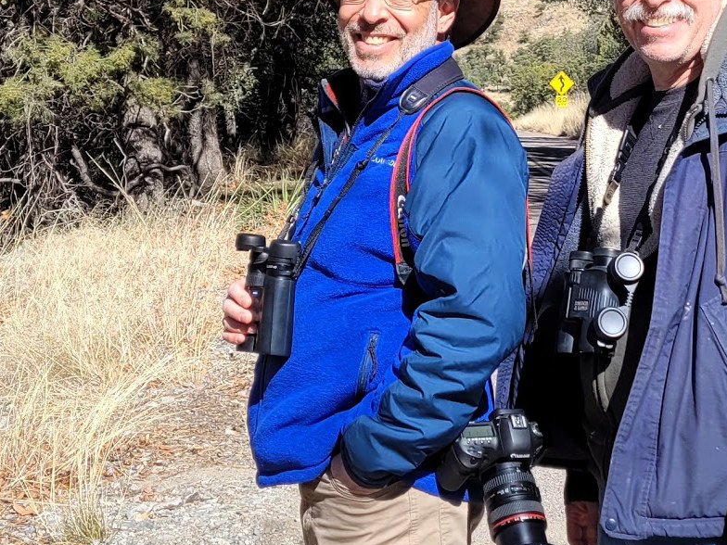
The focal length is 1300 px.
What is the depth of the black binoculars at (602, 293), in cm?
235.9
